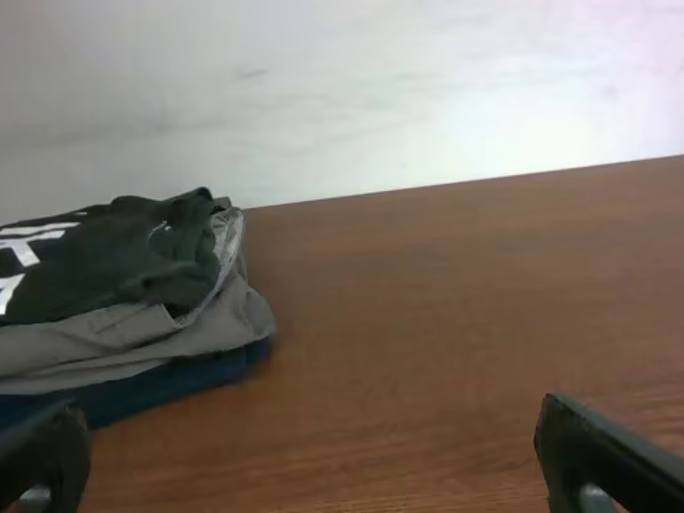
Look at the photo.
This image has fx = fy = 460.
In the pointing direction, the distance still to close between the jaws and the dark garment at (76,262) is 26.2 centimeters.
With respect to the gripper tips, the lateral displacement of the dark garment at (76,262) is 19.4 centimeters to the left.
